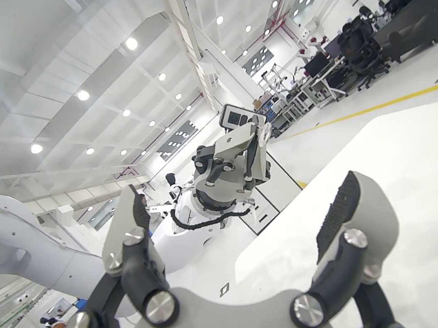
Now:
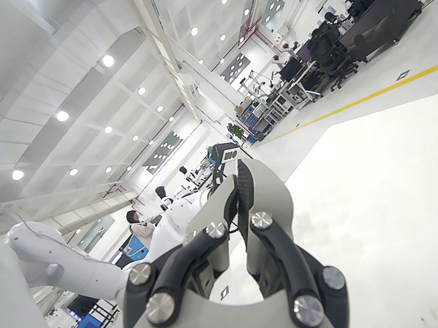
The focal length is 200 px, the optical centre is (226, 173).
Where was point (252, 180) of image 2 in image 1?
moved
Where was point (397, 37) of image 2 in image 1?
[436, 38]
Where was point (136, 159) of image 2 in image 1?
[150, 144]
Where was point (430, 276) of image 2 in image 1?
out of view
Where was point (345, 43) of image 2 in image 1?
[379, 40]
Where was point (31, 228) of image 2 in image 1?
out of view
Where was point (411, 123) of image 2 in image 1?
out of view
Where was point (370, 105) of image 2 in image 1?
[403, 107]
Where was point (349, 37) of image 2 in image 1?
[384, 34]
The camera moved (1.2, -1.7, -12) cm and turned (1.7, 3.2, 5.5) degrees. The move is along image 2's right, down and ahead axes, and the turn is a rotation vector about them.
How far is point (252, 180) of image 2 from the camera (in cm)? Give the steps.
Match in image 1: it moved, so can't triangulate
Depth ≈ 10.8 cm
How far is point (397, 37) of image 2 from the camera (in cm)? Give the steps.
Match in image 1: (436, 38)
Lens distortion: too large to triangulate
Depth ≈ 281.1 cm
